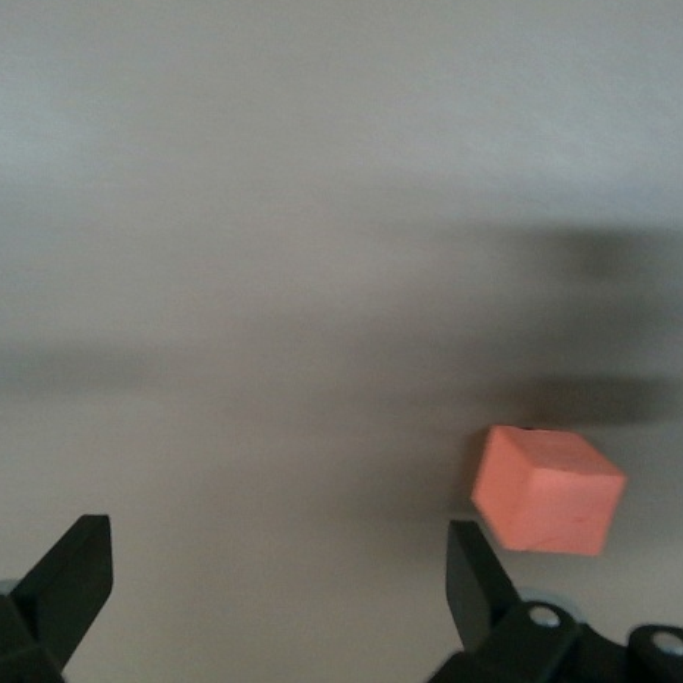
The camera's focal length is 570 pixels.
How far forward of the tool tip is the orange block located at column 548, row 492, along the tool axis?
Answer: 16.9 cm from the fingertips.
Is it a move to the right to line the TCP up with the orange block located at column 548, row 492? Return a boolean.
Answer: true
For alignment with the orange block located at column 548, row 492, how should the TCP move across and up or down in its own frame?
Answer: It's 14.8 cm to the right and 4.5 cm down in the gripper's frame.
